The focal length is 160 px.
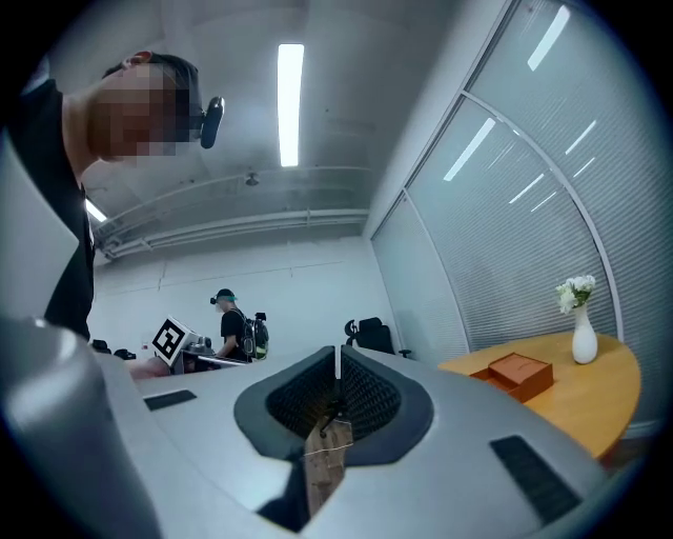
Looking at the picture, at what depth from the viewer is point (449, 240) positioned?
1178mm

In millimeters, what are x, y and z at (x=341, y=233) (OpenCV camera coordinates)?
(54, -628, 2821)

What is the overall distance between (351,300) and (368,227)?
1.203m

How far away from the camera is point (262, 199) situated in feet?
8.420

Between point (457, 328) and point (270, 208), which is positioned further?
point (270, 208)

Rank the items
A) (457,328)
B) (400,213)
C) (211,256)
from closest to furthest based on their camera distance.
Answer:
(457,328) < (400,213) < (211,256)

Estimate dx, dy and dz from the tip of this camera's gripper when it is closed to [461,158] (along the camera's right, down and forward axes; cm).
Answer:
(94.4, -89.0, 78.3)

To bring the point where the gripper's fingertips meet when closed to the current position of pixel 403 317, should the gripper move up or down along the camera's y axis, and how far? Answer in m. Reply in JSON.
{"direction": "down", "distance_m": 0.586}

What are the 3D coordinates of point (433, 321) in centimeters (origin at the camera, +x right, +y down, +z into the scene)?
(96.1, 53.8, 141.9)

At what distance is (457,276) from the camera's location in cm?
113.6

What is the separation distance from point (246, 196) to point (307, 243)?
144.6cm

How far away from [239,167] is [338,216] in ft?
5.971

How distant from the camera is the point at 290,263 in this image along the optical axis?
8.061 feet

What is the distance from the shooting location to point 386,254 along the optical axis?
217.2 cm

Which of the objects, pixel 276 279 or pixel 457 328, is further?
pixel 276 279

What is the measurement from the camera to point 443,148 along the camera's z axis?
1015mm

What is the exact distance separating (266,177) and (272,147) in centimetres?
48.7

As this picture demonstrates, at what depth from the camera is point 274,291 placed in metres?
2.256

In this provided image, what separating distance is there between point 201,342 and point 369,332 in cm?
215.8

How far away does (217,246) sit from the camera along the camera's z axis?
2363 millimetres

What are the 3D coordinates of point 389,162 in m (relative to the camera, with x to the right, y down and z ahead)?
(0.646, -1.327, 1.741)

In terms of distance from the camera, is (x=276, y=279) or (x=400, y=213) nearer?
(x=400, y=213)

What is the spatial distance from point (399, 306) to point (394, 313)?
154mm

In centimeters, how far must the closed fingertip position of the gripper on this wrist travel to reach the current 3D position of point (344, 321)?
223.5

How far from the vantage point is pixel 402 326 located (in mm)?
1967

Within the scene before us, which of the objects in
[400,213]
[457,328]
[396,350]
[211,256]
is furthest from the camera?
[211,256]

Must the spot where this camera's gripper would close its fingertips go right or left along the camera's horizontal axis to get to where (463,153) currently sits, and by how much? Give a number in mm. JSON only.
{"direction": "right", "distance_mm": 947}
